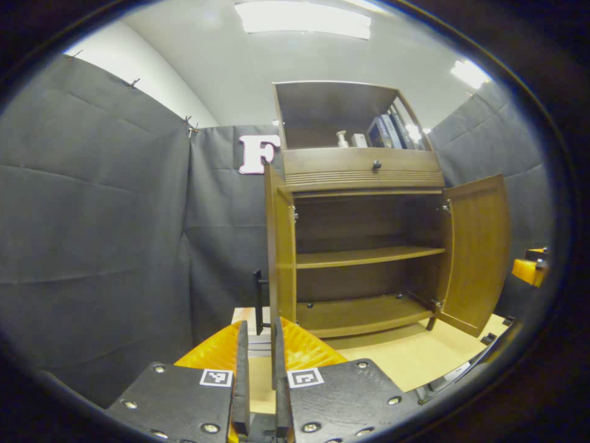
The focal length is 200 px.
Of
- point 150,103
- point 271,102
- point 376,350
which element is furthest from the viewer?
point 271,102

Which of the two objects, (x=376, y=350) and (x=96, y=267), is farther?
(x=376, y=350)

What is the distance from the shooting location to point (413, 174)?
1.951 feet

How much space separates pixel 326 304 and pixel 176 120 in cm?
160.0

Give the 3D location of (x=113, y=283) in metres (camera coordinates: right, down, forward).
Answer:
(-0.674, 0.274, 0.473)

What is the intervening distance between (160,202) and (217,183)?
415 millimetres

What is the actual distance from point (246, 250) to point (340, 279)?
57.0cm

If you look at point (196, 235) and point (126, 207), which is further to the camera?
point (196, 235)

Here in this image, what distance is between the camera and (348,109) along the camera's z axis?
90.0cm

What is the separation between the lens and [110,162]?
1.710ft

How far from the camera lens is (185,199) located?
1069mm

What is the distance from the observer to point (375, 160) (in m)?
0.61

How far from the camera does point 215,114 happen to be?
229.3cm

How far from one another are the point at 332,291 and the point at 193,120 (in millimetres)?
1716

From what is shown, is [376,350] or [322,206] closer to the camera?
[376,350]

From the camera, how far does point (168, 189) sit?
91.6 centimetres

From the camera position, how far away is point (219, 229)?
1095 millimetres

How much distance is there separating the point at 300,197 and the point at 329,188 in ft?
0.32

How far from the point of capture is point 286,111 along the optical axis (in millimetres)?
921

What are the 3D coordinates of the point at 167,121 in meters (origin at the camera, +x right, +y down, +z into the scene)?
(-0.785, -0.758, 0.923)

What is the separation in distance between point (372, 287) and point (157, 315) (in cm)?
107.6

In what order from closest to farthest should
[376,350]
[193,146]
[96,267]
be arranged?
[96,267]
[376,350]
[193,146]

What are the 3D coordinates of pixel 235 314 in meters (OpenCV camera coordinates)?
(-0.243, 0.463, 0.738)
